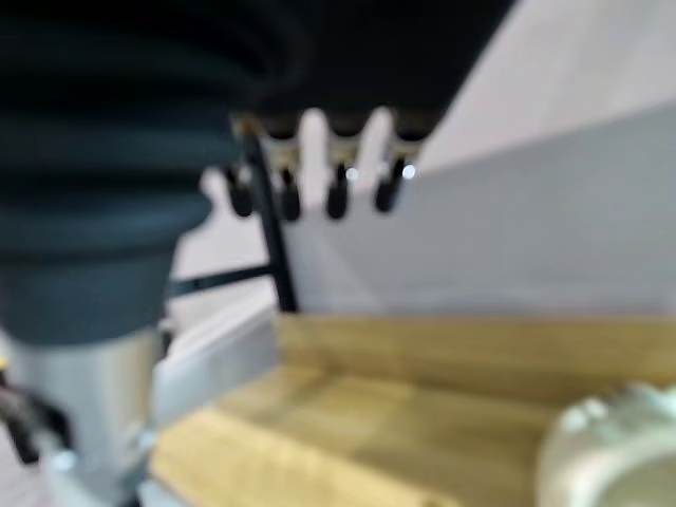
the spot at (298, 132) vs the spot at (114, 414) farther:
The spot at (298, 132)
distance from camera to the spot at (152, 395):
10.6 cm
the spot at (151, 269) range from camera:
7.0 cm
deeper of the spot at (73, 373) and the spot at (198, 118):
The spot at (73, 373)
the spot at (110, 416) camera range:
9.6 cm
